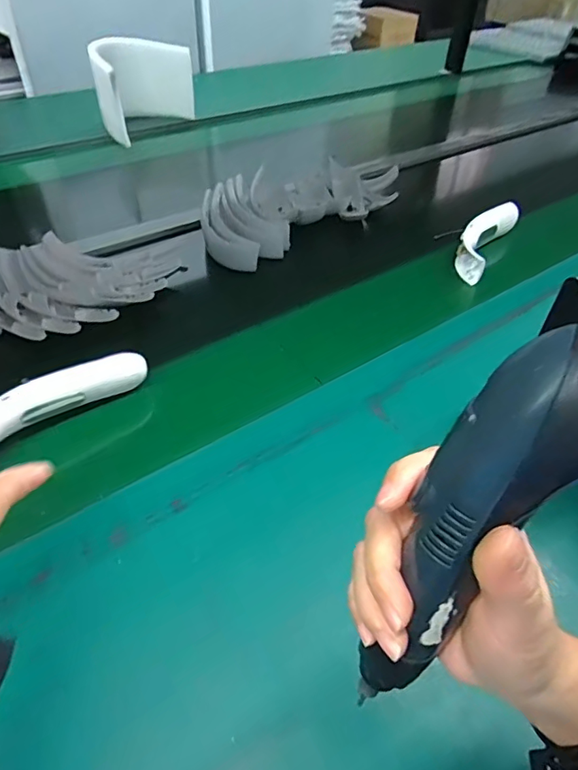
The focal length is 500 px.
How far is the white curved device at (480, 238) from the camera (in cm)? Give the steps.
Endpoints: (512, 201), (461, 280)
True size ≈ 13.7 cm
Apparent size = sqrt((512 - 461)^2 + (280 - 201)^2) = 94 px
Depth = focal length * true size / apparent size = 500 * 13.7 / 94 = 72.9 cm
